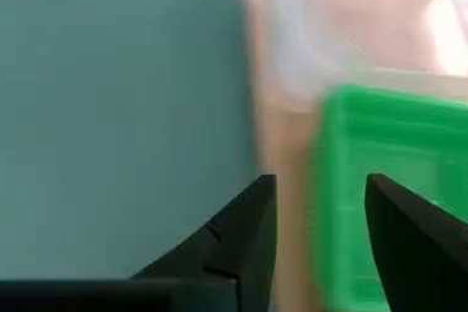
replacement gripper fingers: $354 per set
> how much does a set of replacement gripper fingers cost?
$354 per set
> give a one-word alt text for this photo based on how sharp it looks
blurry
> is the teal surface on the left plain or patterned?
plain, no visible pattern
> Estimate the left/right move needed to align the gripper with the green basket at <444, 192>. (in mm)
right: 100
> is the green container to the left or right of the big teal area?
right
